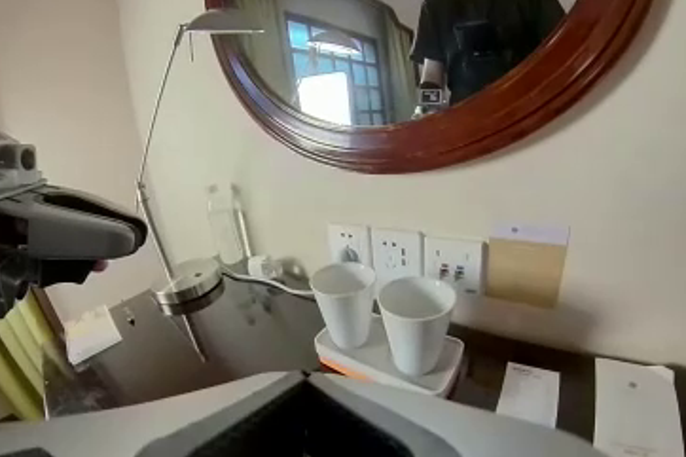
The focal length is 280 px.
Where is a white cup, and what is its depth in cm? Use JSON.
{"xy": [342, 296], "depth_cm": 31.5}
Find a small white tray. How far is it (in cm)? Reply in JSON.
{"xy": [370, 363], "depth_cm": 32.8}
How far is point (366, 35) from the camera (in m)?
0.367
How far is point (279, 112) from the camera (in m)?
0.509
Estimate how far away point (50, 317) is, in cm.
89.5
